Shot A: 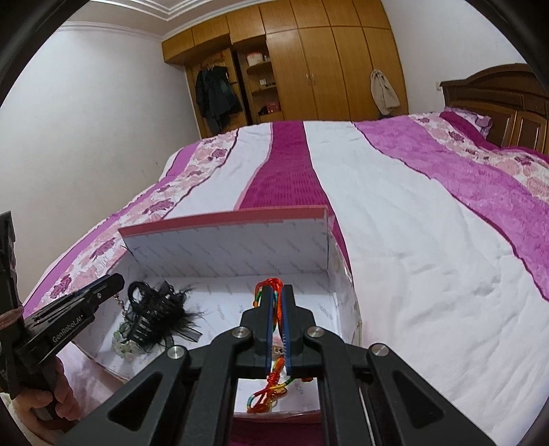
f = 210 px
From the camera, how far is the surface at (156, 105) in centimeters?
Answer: Somewhere near 188.8cm.
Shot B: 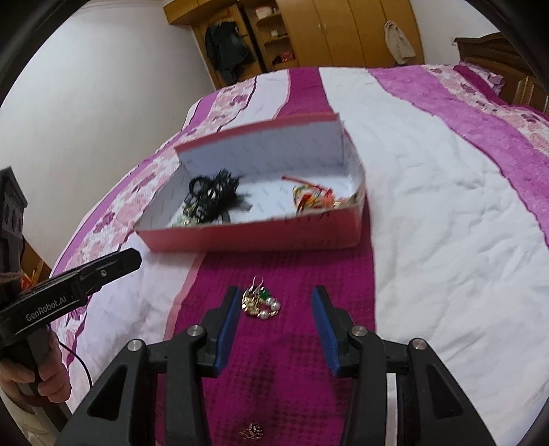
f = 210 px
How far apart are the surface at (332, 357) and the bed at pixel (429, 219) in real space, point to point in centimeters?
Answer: Just about 18.3cm.
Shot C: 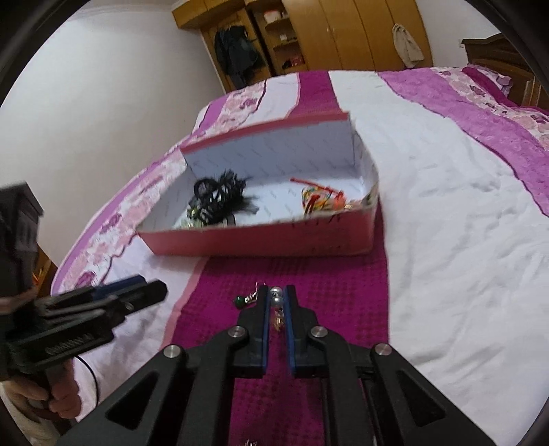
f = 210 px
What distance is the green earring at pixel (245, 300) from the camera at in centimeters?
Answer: The depth is 16.4cm.
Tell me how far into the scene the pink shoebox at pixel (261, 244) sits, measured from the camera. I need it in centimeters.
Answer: 18.2cm, roughly.
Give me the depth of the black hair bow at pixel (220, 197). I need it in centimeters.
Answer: 25.9cm from the camera.
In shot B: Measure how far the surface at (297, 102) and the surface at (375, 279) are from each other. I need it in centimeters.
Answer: Estimated: 78.1cm.
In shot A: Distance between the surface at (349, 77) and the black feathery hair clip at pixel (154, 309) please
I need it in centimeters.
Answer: It's about 270.1cm.
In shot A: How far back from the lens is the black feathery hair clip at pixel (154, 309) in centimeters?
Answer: 16.9cm from the camera.
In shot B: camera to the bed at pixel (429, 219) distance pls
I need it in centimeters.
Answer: The camera is 17.4cm from the bed at pixel (429, 219).
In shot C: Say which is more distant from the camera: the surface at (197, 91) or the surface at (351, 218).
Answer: The surface at (197, 91) is further.
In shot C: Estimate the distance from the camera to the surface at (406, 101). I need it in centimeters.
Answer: Around 51.3cm.
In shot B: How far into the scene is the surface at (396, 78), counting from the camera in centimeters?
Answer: About 69.9cm.
